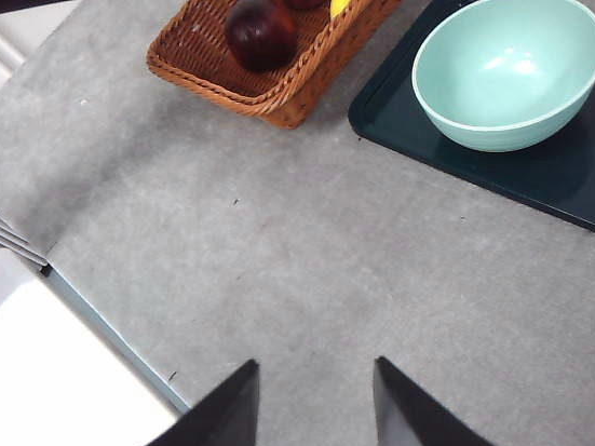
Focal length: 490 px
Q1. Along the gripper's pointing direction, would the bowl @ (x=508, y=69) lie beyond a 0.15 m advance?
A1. yes

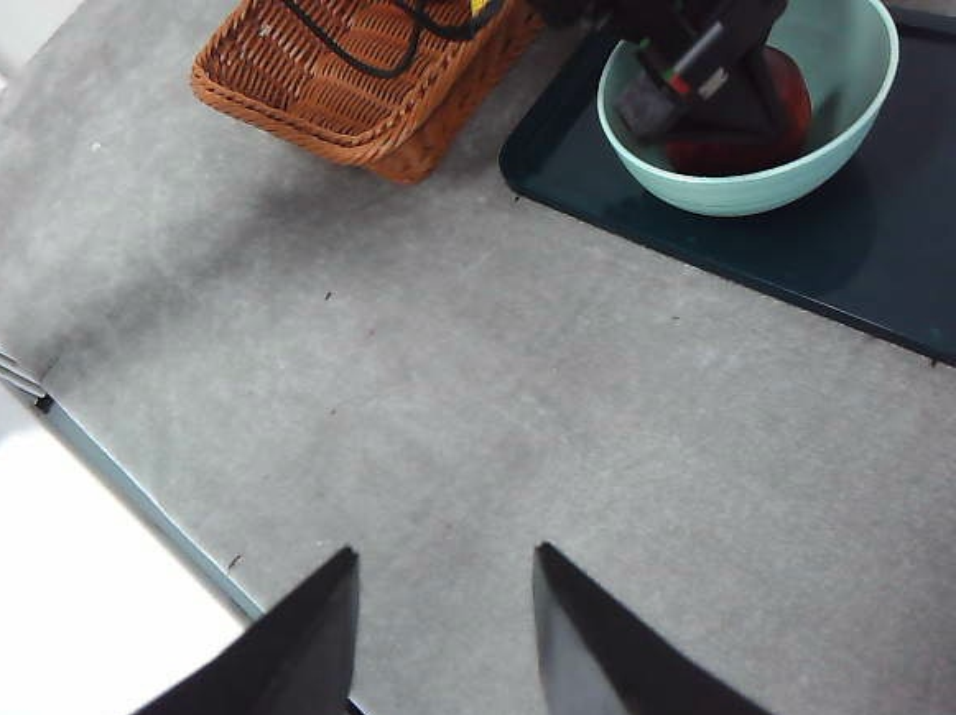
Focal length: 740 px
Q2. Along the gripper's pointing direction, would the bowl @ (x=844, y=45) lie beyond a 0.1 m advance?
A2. yes

